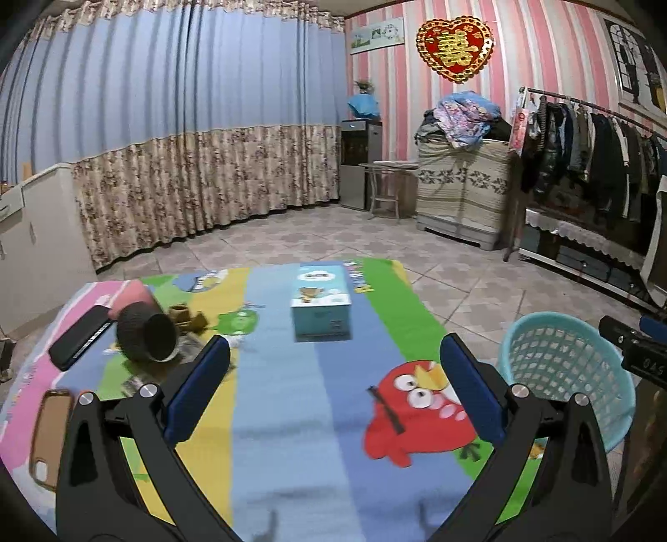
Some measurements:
the teal tissue box width (mm) ... 71
viewer distance to the teal tissue box (mm) ... 313
